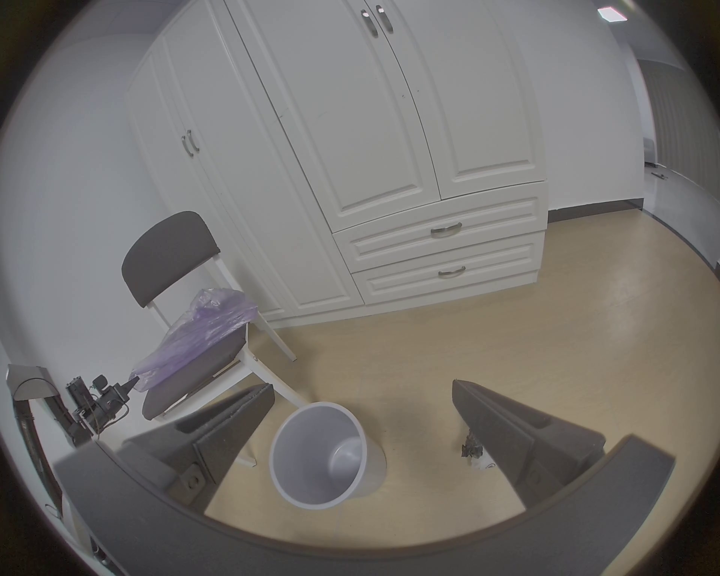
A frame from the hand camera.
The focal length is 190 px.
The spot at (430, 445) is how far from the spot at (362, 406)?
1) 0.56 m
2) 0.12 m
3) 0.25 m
3)
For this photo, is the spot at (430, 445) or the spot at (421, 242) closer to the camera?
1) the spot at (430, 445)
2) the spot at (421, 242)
1)
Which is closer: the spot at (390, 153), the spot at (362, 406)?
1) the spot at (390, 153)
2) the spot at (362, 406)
1)
